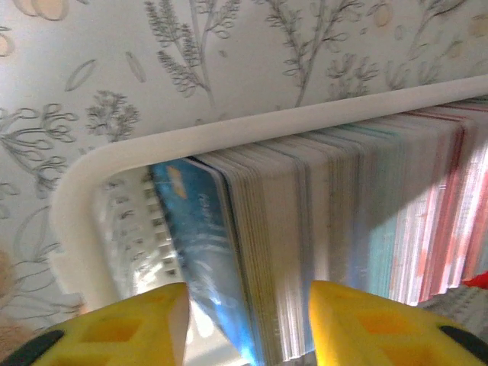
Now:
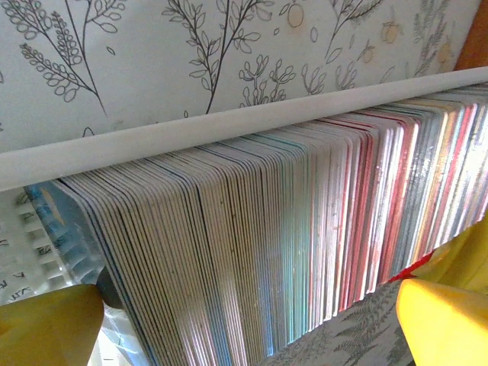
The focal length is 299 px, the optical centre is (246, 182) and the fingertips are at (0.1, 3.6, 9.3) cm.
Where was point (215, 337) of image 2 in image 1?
[304, 306]
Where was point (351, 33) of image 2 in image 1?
[438, 29]
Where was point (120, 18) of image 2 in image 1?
[231, 26]
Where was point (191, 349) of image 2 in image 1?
[282, 314]
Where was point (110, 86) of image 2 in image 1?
[220, 83]
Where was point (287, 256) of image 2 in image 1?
[374, 238]
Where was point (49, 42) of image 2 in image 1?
[177, 48]
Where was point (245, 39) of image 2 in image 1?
[334, 39]
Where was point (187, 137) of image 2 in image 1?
[294, 125]
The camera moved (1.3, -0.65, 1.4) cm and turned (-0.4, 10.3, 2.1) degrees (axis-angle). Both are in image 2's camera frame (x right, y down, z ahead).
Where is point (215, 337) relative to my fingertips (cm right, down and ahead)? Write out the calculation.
Match in image 1: (304, 306)
Lens distortion: small
Corrected for the turn = (304, 306) rotated by (0.4, -10.3, -2.1) degrees = (254, 300)
Shift in x = 254 − 215 = 39 px
Pixels from centre = 254 − 246 = 8 px
Depth = (focal length × move right − pixels from centre × move ahead) ÷ shift = (299 × 1.3 − 8 × 1.4) ÷ 39 = (388.7 − 11.2) ÷ 39 = 377.5 ÷ 39 = 9.7 cm
Right of the camera = (x − centre x) × depth ÷ focal length = (215 − 246) × 9.7 ÷ 299 = -1.0 cm
Down from the camera = (y − centre y) × depth ÷ focal length = (337 − 182) × 9.7 ÷ 299 = 5.0 cm
From the fingertips = (right, down, depth) − fingertips = (-1.0, 5.0, 9.7) − (0.1, 3.6, 9.3) = (-1.1, 1.4, 0.4) cm
Between the fingers? maybe
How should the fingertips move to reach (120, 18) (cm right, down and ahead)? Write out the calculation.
Match in image 1: (231, 26)
Lens distortion: small
Corrected for the turn = (231, 26) rotated by (0.4, -10.3, -2.1) degrees = (170, 21)
Shift in x = 170 − 120 = 50 px
Pixels from centre = 170 − 246 = -76 px
Depth = (focal length × move right − pixels from centre × move ahead) ÷ shift = (299 × 1.3 − (-76) × 1.4) ÷ 50 = (388.7 − (-106.4)) ÷ 50 = 495.1 ÷ 50 = 9.9 cm
Right of the camera = (x − centre x) × depth ÷ focal length = (120 − 246) × 9.9 ÷ 299 = -4.2 cm
Down from the camera = (y − centre y) × depth ÷ focal length = (18 − 182) × 9.9 ÷ 299 = -5.4 cm
From the fingertips = (right, down, depth) − fingertips = (-4.2, -5.4, 9.9) − (0.1, 3.6, 9.3) = (-4.3, -9.0, 0.6) cm
Between the fingers? no
